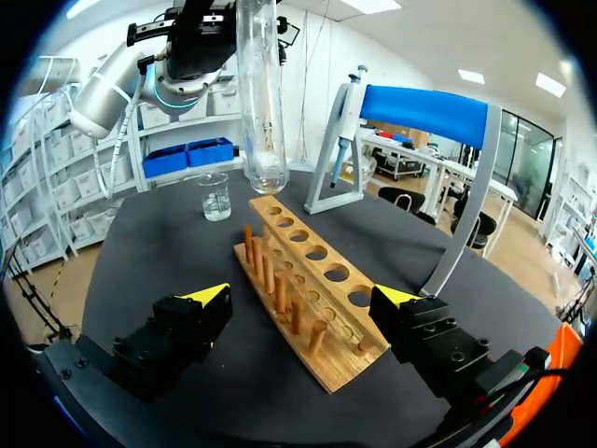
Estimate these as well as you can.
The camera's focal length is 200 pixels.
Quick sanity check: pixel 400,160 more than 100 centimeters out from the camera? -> yes
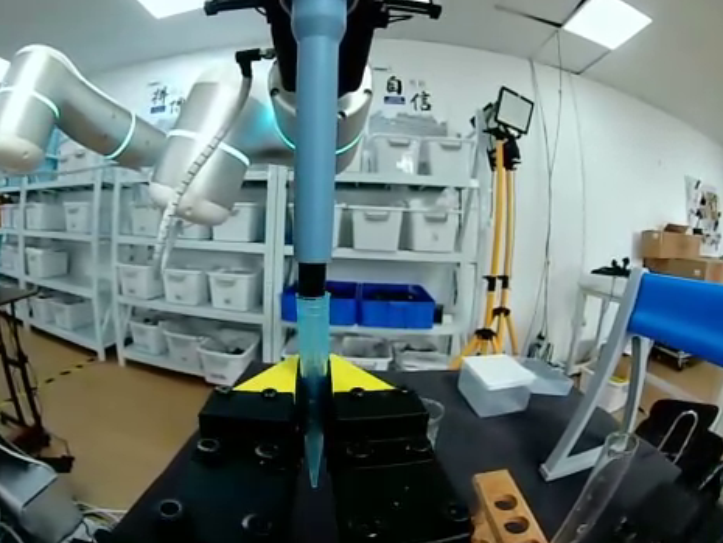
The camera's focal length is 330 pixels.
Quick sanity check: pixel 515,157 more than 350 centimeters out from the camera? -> no
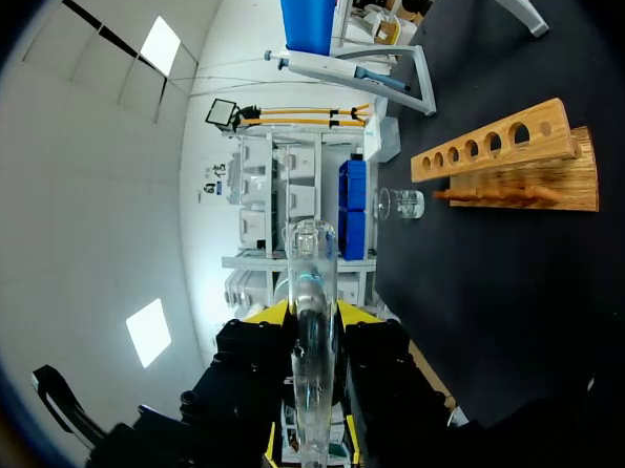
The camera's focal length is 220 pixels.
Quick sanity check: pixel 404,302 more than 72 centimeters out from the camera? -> no
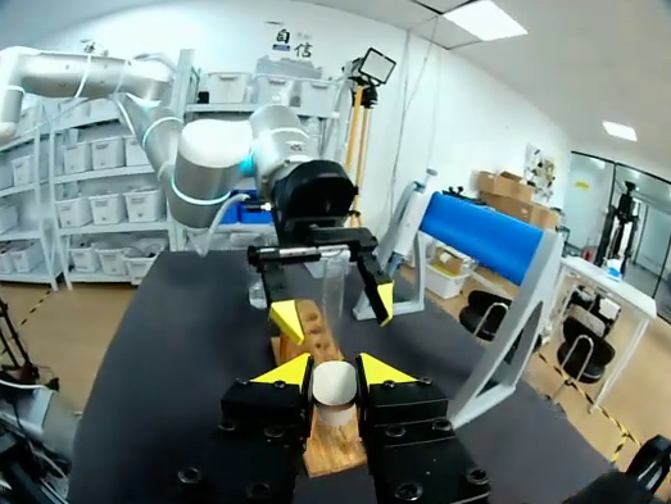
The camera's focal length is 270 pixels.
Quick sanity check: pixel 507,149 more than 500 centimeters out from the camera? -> no
